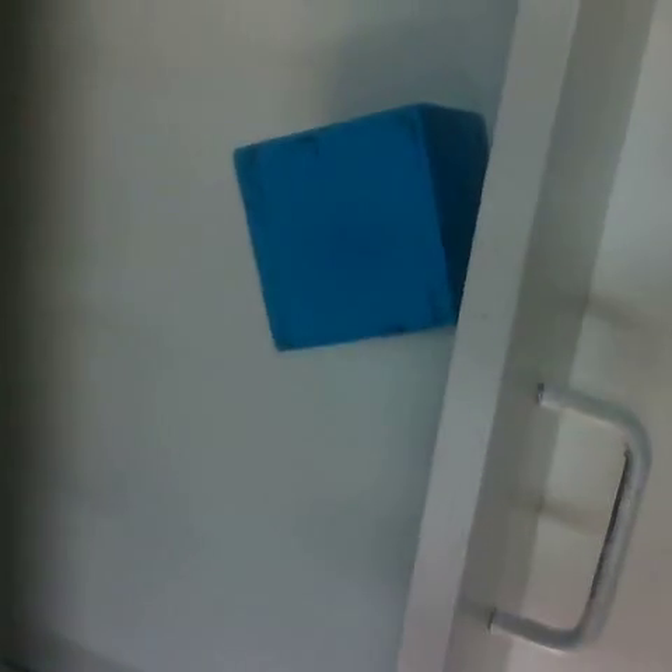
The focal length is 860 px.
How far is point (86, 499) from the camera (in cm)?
30.7
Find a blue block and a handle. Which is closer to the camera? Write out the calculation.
Blue block: at (357, 226), depth ≈ 19.7 cm
Handle: at (615, 528), depth ≈ 24.3 cm
Depths: 19.7 < 24.3
Answer: blue block
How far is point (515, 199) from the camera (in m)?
0.167
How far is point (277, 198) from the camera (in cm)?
20.6
